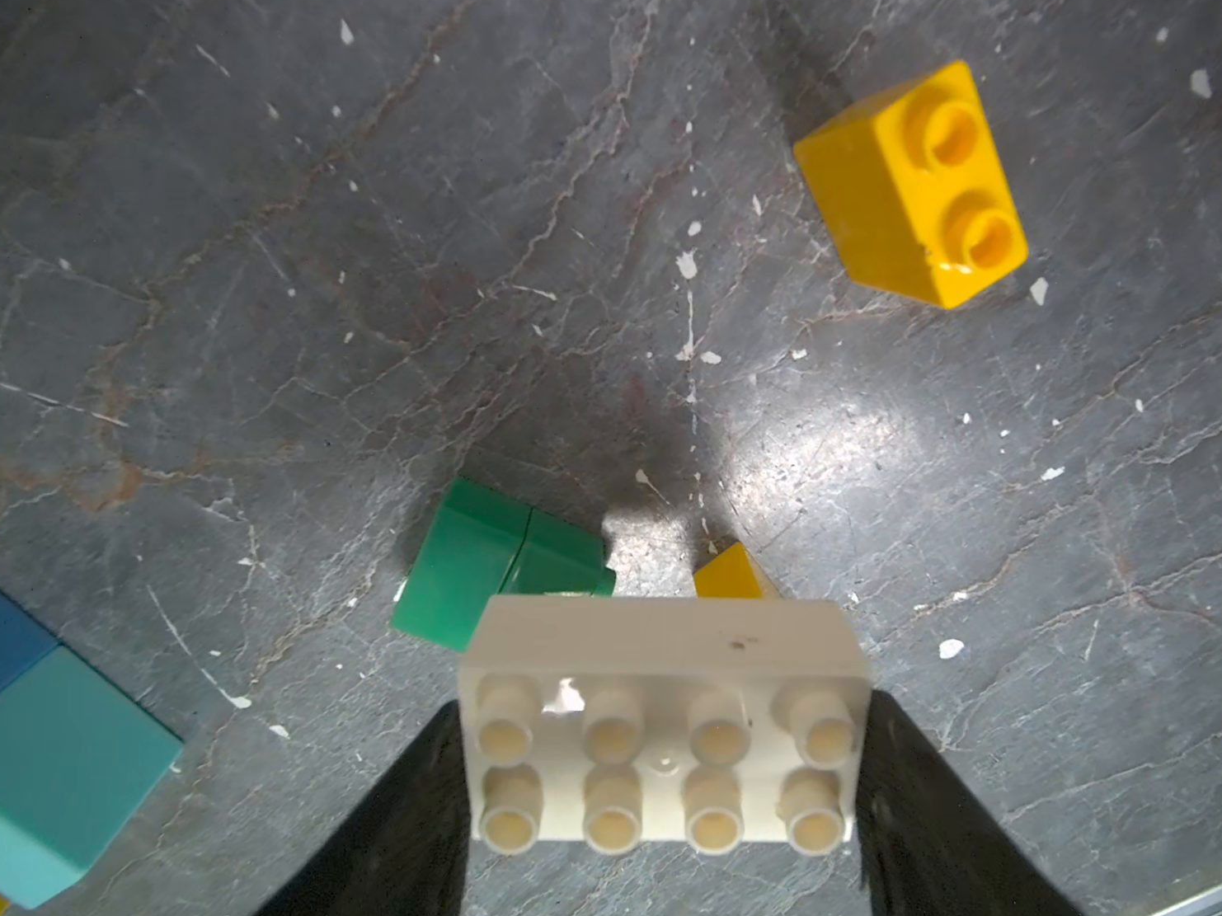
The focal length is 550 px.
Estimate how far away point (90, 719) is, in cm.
13.1
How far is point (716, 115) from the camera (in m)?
0.11
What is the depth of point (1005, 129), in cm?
11.8
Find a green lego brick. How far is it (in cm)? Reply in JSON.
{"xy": [471, 547], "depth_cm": 11.8}
